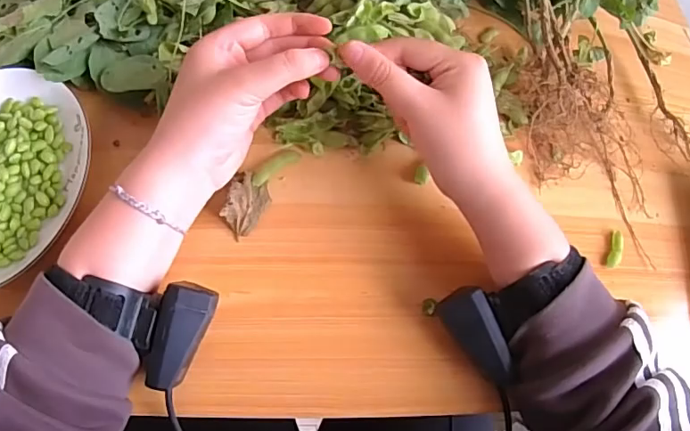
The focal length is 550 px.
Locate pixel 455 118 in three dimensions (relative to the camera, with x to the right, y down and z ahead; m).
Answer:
(0.069, -0.062, 0.335)

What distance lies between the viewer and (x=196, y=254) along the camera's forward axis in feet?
1.274

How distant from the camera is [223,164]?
34.1 centimetres

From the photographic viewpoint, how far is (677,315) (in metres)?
0.426

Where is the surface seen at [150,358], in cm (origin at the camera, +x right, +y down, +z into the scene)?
(-12.1, 8.7, 31.7)

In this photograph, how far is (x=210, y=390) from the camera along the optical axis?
0.348 meters

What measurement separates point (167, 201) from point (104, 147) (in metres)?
0.134

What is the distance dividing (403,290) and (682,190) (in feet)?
1.018

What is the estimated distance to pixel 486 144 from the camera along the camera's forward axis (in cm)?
33.8

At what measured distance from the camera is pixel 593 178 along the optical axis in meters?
0.453

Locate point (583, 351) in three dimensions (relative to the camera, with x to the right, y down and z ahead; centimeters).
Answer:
(15.4, 8.0, 31.9)

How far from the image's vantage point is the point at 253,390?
34.9cm

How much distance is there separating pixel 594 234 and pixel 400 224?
171 millimetres

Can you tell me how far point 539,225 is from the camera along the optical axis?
34.0 cm

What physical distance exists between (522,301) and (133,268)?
0.246m

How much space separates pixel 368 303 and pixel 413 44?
180 mm

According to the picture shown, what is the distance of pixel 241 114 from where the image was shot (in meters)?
0.326

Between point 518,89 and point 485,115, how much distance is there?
15.1cm
